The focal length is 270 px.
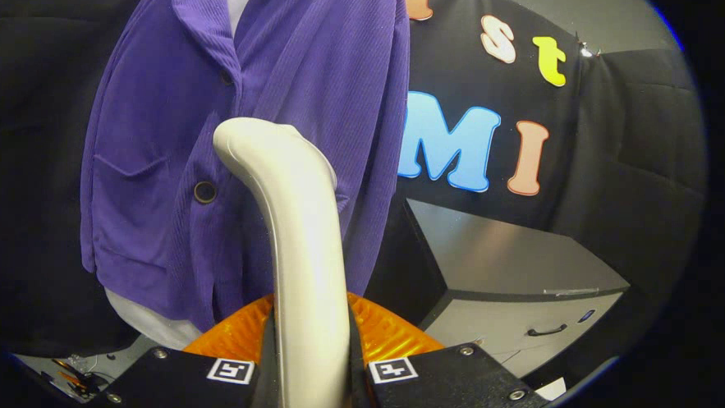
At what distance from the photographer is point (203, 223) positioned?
0.205 meters

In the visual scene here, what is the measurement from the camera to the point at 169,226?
0.215 meters

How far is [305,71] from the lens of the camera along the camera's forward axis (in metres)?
0.218

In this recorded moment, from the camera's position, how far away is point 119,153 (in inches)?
8.05

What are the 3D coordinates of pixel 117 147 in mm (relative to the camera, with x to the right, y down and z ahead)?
(-274, -67, 203)

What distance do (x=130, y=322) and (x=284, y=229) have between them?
0.407 meters

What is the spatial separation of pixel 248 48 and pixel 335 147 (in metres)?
0.141

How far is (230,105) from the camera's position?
0.644 ft

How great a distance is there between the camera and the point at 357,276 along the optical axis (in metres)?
0.305

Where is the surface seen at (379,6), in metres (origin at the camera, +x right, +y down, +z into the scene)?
(0.031, -0.235, 0.209)

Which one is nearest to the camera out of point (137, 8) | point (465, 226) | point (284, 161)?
point (284, 161)

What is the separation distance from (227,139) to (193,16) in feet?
0.669

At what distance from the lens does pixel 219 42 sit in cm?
17.4

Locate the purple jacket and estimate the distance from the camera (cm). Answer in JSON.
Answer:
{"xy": [279, 111], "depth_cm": 21.5}

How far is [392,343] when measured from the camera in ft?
0.305

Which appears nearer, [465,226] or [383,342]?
[383,342]

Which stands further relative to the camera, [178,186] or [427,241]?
[427,241]

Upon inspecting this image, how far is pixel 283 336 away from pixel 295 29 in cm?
26.5
